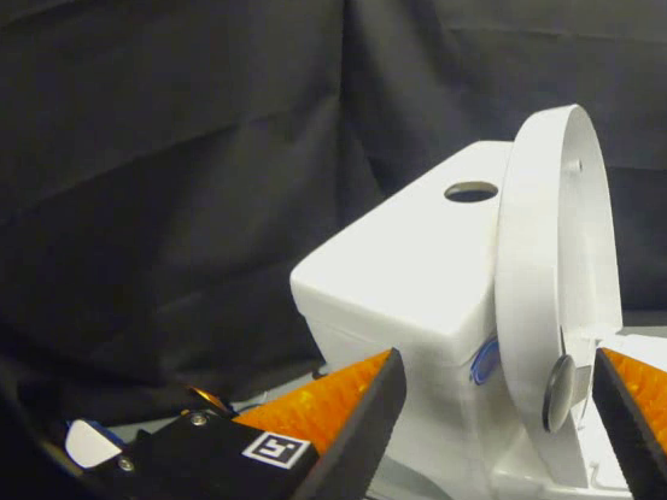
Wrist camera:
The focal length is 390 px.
Checking the spot at pixel (631, 353) against the spot at pixel (553, 74), the one with less depth is the spot at pixel (631, 353).
When the spot at pixel (604, 142) and the spot at pixel (329, 70) are compared by camera distance, the farther is the spot at pixel (329, 70).
From where the picture was taken, the spot at pixel (237, 242) is about 0.877 meters away.
The segment joining the spot at pixel (631, 353) and the spot at pixel (553, 74) has a length of 0.745 meters.
The distance separating the spot at pixel (237, 242) and the spot at pixel (263, 292) is roughly 0.135 meters.
The camera sees the spot at pixel (263, 292) at a depth of 0.900 meters.
